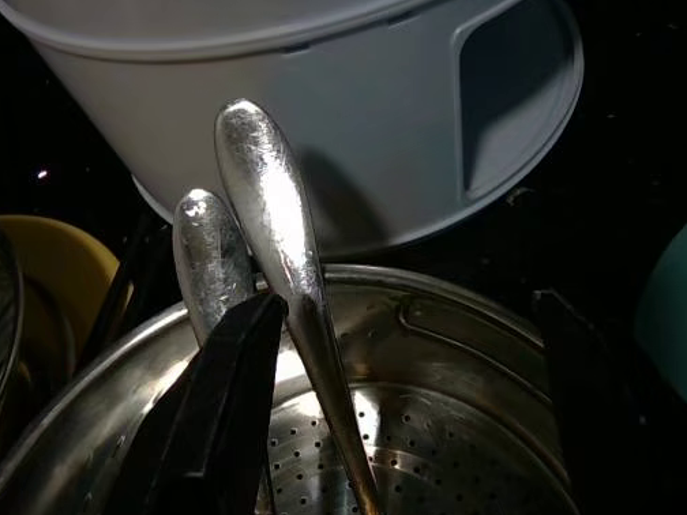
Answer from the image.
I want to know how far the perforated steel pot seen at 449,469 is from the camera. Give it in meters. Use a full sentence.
The range from the camera to the perforated steel pot seen at 449,469 is 0.184 meters.
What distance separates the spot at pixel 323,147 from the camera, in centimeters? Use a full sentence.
The estimated depth of the spot at pixel 323,147 from the camera is 16.5 centimeters.
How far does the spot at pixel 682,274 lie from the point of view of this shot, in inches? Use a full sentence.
The range from the camera to the spot at pixel 682,274 is 7.9 inches.
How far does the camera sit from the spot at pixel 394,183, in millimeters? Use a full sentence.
In this image, the depth of the spot at pixel 394,183 is roughly 184 millimeters.
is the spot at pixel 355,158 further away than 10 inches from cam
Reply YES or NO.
NO
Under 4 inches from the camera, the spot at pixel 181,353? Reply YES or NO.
NO
